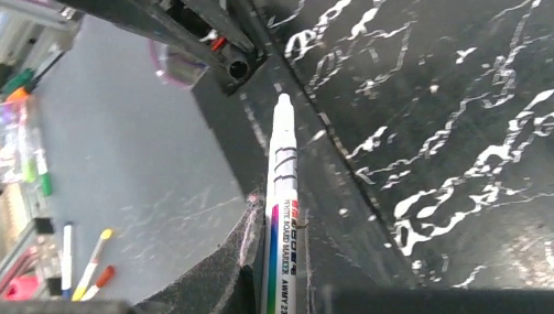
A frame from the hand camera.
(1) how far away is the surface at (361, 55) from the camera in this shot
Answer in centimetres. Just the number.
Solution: 42.8
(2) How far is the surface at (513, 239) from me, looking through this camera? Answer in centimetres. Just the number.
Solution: 32.5
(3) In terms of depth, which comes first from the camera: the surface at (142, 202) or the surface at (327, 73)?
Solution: surface at (327, 73)
